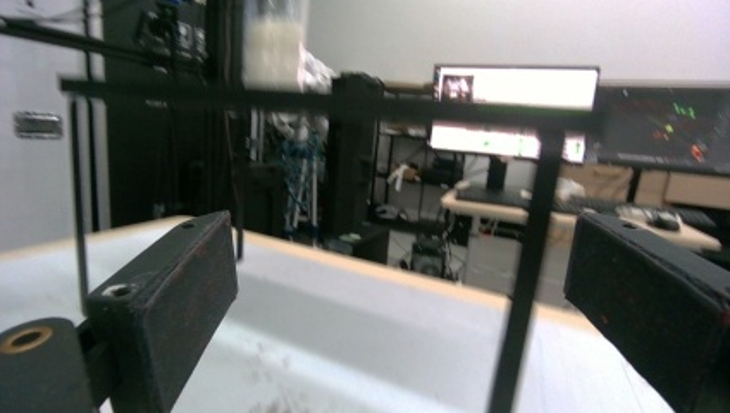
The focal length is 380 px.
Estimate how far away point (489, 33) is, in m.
2.838
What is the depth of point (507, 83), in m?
1.442
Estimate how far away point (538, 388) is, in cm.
31.1
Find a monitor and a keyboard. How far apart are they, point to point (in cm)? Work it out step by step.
Monitor: at (665, 131), depth ≈ 131.2 cm
Keyboard: at (508, 198), depth ≈ 137.9 cm
Gap across the image ≈ 58.2 cm
Depth gap = 137.9 - 131.2 = 6.7 cm
Total distance = √(gap across the image² + depth gap²) = √(58.2² + 6.7²) = 58.6 cm
